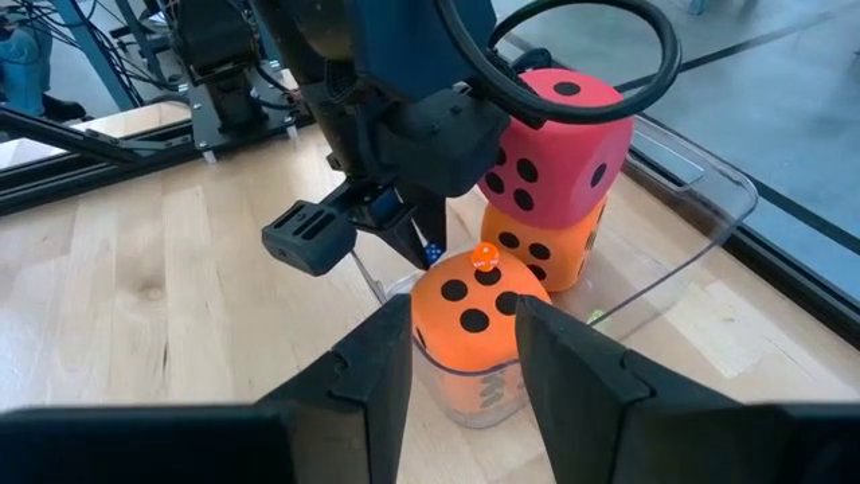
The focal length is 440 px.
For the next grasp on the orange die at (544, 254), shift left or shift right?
right
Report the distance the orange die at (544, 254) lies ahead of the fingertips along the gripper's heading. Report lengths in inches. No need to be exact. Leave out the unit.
8
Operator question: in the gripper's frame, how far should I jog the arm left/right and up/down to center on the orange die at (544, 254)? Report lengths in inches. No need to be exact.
right by 3; down by 3
